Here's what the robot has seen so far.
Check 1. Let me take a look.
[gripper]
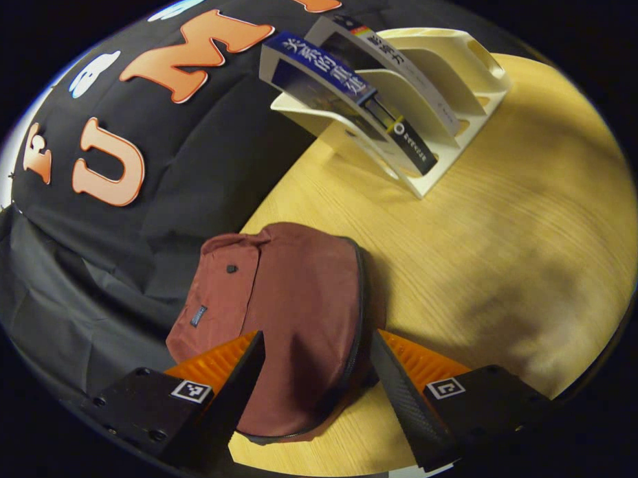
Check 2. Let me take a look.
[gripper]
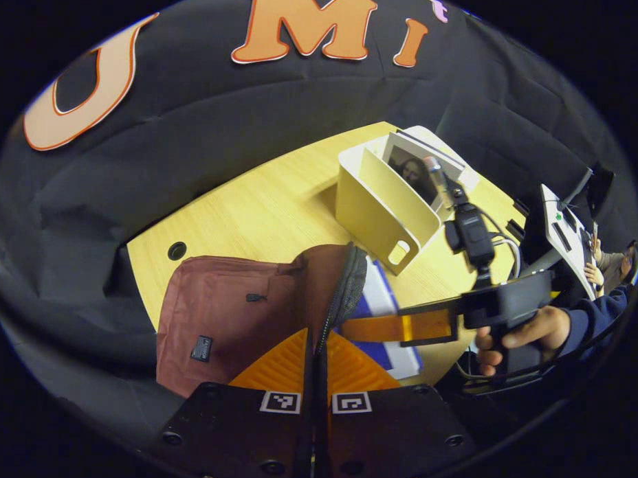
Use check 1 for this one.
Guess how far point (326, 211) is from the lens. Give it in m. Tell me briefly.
About 0.371 meters from the camera.

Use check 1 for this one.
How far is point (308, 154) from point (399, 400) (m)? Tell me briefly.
Around 0.673 meters.

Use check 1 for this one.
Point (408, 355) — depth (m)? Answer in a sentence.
Point (408, 355) sits about 0.096 meters away.

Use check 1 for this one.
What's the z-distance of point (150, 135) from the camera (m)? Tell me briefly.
Estimated at 0.413 meters.

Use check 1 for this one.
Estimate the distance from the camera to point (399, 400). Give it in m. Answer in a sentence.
I'd say 0.071 meters.

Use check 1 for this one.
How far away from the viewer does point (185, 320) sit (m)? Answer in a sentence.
The camera is 0.331 meters from point (185, 320).

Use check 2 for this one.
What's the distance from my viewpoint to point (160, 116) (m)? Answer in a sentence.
The depth is 0.279 meters.

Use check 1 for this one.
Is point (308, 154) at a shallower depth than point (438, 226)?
No

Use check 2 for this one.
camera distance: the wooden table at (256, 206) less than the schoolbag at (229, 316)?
No

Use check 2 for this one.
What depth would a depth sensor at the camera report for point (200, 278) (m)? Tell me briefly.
Maybe 0.326 meters.

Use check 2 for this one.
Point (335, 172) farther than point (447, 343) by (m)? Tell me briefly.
Around 0.285 meters deeper.

